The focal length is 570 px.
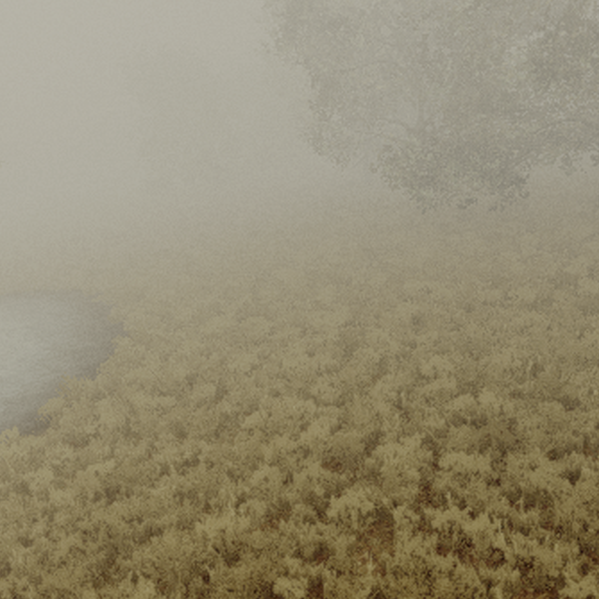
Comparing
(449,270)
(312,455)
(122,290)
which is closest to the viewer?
(312,455)

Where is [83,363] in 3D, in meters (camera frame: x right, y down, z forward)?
(-5.55, 1.69, 14.52)

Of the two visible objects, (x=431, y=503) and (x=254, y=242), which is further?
(x=254, y=242)

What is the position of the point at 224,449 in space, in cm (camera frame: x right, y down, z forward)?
(-116, 234, 864)

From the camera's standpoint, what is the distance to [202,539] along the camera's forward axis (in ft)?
22.4

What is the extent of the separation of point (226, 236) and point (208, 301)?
11.3 metres

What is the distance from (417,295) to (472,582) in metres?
10.5

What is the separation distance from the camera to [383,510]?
7.19m

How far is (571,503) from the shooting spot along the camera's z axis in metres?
6.18

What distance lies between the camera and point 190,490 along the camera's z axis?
804 cm

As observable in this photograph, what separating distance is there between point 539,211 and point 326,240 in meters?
8.76

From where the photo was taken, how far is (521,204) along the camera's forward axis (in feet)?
89.1

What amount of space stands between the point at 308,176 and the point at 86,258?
34.8 meters

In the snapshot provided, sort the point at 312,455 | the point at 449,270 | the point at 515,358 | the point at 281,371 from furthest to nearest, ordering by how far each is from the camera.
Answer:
the point at 449,270, the point at 281,371, the point at 515,358, the point at 312,455

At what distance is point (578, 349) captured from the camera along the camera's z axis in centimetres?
1023

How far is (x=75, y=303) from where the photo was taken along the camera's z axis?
2102 centimetres

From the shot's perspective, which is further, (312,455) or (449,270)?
(449,270)

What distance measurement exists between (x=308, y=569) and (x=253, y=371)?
6.08 meters

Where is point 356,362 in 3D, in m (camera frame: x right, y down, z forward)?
(1.13, 1.28, 11.29)

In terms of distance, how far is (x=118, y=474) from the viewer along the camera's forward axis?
8265 millimetres

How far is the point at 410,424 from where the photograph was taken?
881 cm

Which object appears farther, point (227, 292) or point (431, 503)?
point (227, 292)
